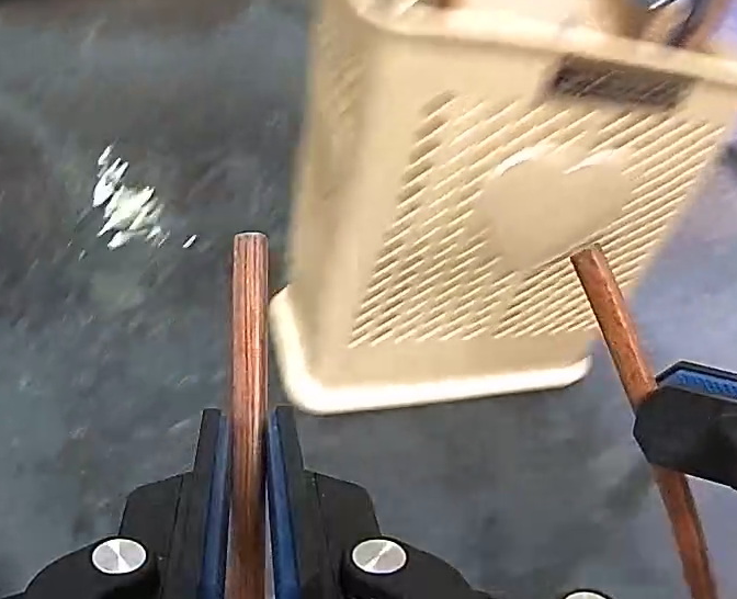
Q: If you stretched a string from the spot at <78, 239> straight to the spot at <667, 580>, how long would it be?
A: Best guess: 0.295 m.
Q: Based on this photo, what's the distance between the spot at <450, 217> and the spot at <590, 358>?
A: 0.150 m
Q: Measure the straight-line distance from the spot at <279, 269> to the spot at <517, 377>.
A: Around 0.117 m.
